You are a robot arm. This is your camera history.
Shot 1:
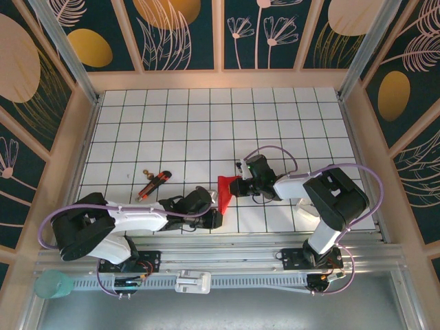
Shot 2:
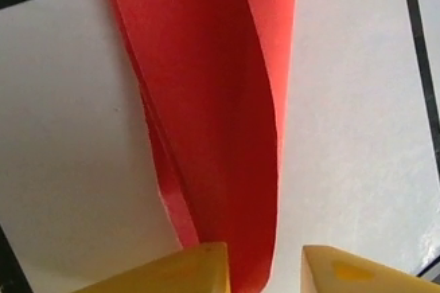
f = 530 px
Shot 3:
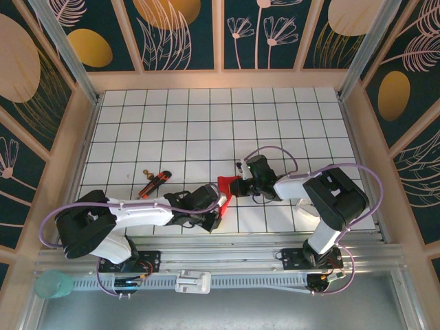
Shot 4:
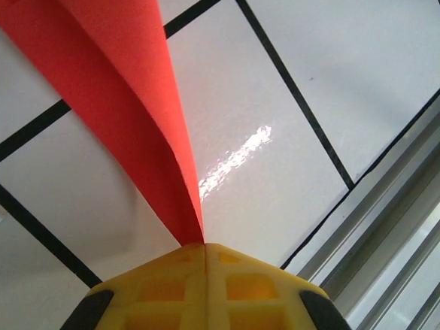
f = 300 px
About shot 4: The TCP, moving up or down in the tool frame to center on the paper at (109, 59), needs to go 0.058 meters up.
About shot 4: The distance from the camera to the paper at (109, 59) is 0.086 meters.
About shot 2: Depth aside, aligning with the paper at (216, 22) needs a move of 0.008 meters to the left and 0.041 meters up.
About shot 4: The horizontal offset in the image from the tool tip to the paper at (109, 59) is 0.027 meters to the left.
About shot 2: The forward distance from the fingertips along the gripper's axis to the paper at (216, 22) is 0.016 meters.
